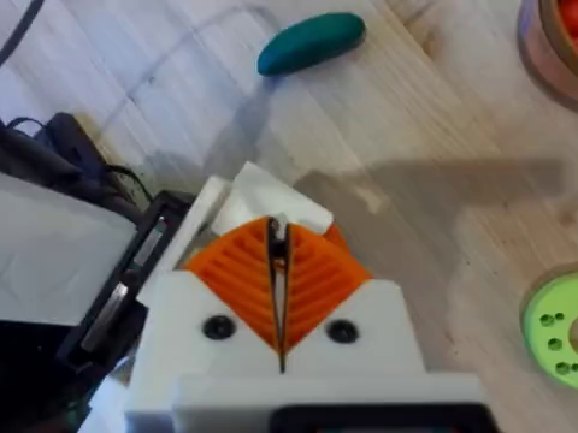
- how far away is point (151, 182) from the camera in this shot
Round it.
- approx. 0.42m
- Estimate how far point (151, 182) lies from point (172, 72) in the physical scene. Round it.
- approx. 0.11m
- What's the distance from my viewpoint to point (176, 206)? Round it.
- approx. 0.21m
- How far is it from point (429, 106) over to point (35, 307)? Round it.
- approx. 0.31m
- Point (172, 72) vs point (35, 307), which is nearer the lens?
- point (35, 307)
